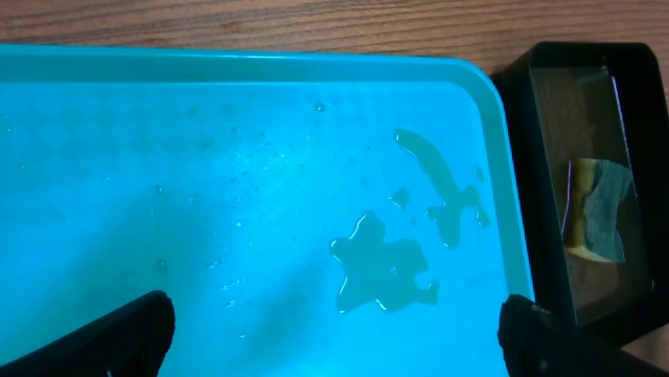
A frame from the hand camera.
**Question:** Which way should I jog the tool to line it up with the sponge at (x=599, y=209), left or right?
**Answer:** right

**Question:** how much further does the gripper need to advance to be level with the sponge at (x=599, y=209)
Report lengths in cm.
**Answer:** approximately 21.3 cm

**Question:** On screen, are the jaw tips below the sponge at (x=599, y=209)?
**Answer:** yes

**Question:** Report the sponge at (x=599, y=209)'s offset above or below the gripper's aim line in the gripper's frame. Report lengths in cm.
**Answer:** 8.8 cm down

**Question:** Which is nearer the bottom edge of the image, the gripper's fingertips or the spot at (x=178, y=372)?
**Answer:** the spot at (x=178, y=372)

